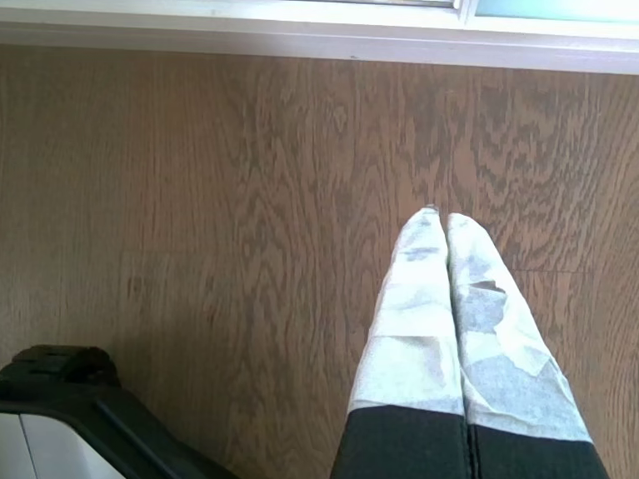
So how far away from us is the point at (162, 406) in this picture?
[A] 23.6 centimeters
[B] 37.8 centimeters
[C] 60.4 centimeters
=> C
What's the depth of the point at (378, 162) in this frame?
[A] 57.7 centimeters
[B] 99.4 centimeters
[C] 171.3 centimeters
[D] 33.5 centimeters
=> A
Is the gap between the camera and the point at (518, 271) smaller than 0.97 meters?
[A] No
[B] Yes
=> B
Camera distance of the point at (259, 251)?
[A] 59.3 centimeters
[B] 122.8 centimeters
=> A
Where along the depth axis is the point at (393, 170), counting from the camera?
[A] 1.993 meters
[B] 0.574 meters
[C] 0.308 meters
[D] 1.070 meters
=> B
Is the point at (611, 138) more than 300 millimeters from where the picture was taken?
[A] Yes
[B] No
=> A
